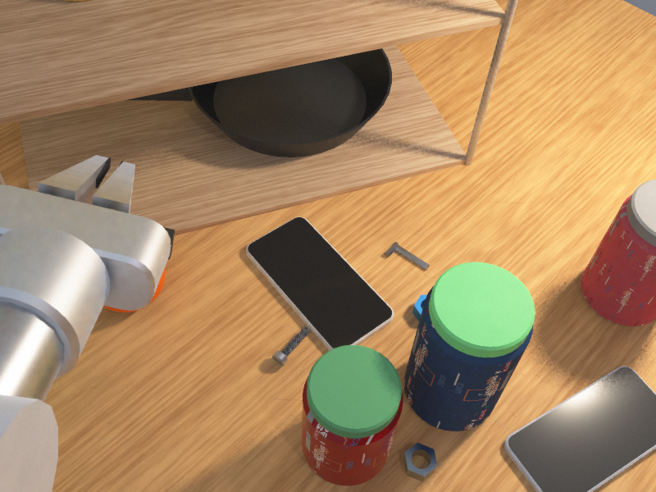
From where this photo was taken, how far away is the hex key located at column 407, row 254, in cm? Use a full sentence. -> The estimated depth of the hex key located at column 407, row 254 from the camera is 74.1 cm.
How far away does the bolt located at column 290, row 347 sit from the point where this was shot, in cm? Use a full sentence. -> In camera coordinates, the bolt located at column 290, row 347 has a depth of 66.6 cm.
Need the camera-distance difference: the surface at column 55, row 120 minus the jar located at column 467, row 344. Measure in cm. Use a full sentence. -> From the viewpoint, the surface at column 55, row 120 is farther than the jar located at column 467, row 344 by approximately 32.0 cm.
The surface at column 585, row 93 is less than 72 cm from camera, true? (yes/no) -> no
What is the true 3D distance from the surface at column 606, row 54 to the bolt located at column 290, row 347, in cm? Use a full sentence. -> Measured in 3D, the distance from the surface at column 606, row 54 to the bolt located at column 290, row 347 is 61.3 cm.
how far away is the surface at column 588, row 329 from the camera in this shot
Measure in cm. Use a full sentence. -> The surface at column 588, row 329 has a depth from the camera of 70.2 cm.
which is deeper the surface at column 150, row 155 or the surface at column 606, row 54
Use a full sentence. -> As for the surface at column 150, row 155 and the surface at column 606, row 54, the farther away is the surface at column 606, row 54.
